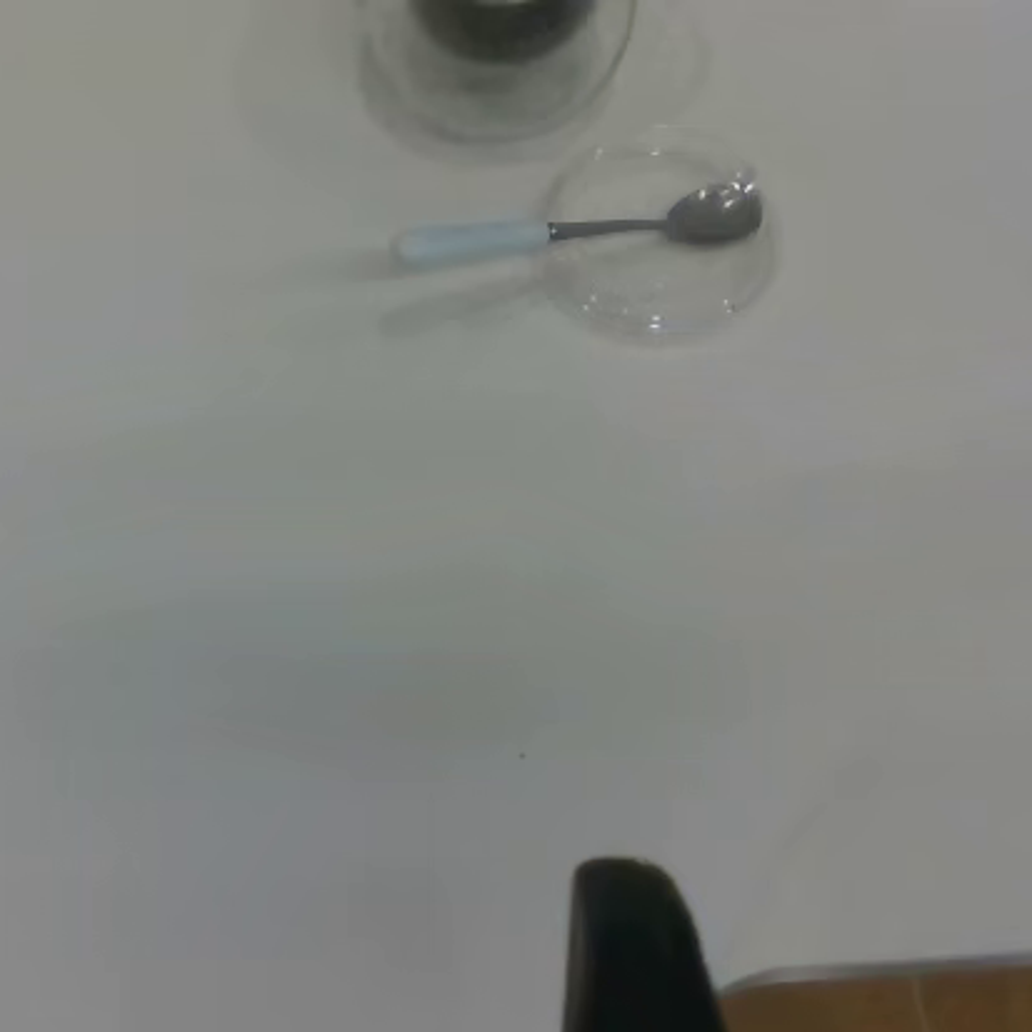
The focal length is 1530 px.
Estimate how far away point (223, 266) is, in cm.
57.7
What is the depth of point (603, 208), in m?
0.58
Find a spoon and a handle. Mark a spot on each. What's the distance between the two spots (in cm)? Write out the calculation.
Spoon: at (715, 213), depth ≈ 57.3 cm
Handle: at (443, 243), depth ≈ 57.4 cm
Gap in the image plane ≈ 10.2 cm
Depth gap = 57.4 − 57.3 = 0.1 cm
Total distance = √(gap in the image plane² + depth gap²) = √(10.2² + 0.1²) = 10.2 cm
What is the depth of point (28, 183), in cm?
59.5
